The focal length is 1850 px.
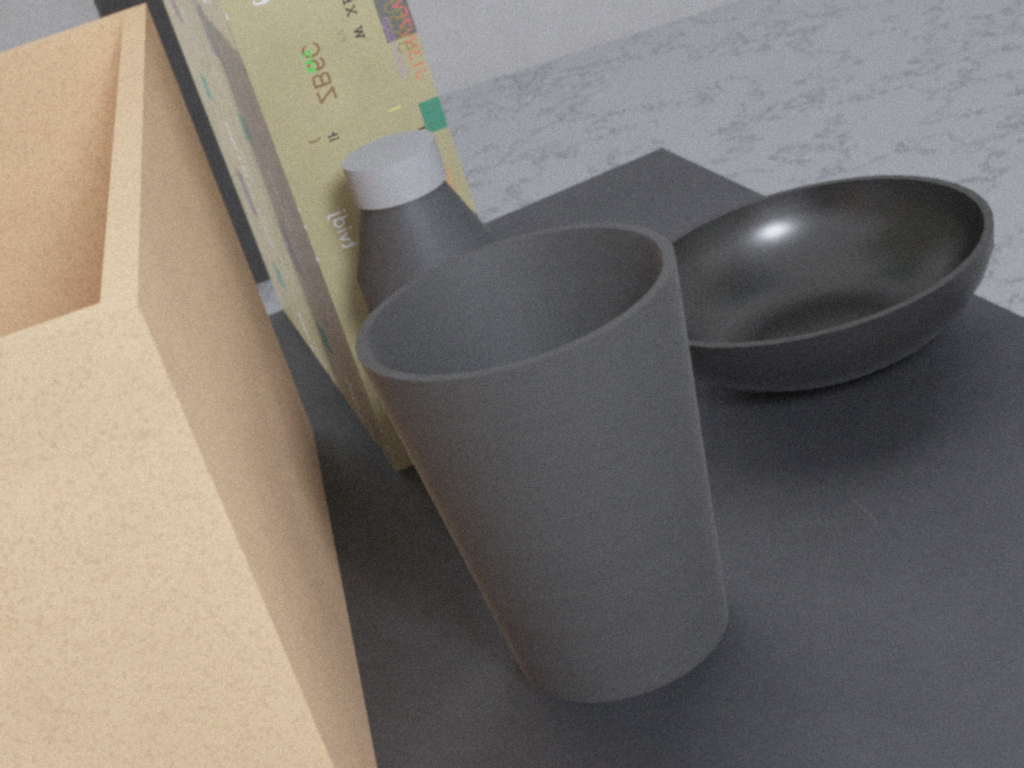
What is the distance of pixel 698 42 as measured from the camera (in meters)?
3.939

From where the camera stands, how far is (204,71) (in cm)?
71.7

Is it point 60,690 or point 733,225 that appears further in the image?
point 733,225

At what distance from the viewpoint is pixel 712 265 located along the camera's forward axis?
671mm

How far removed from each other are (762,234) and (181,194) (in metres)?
0.244

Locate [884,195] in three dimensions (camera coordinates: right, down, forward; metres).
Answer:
(0.133, -0.067, 0.661)

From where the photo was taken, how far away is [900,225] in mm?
657

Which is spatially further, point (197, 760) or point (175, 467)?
point (197, 760)

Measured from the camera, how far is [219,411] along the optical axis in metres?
0.425

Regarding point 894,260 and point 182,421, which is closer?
point 182,421

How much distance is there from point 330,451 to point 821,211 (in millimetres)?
199

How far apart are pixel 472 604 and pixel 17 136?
9.06 inches

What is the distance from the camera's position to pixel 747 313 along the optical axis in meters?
0.662

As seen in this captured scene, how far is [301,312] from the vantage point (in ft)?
2.431

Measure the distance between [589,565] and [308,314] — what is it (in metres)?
0.280

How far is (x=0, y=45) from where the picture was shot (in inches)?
158.87

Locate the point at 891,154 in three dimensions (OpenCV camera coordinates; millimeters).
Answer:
(627, -379, 3057)
